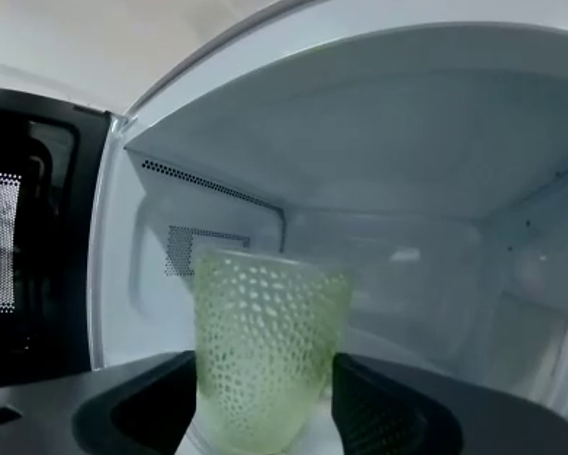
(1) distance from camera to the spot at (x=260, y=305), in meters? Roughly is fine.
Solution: 0.07
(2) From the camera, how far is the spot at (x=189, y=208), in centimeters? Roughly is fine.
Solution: 22
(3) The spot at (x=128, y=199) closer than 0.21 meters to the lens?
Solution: yes
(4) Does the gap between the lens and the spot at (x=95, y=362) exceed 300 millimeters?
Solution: no
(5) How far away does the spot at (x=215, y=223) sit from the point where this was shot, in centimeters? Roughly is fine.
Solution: 26
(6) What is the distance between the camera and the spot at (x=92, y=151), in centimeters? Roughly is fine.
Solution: 13
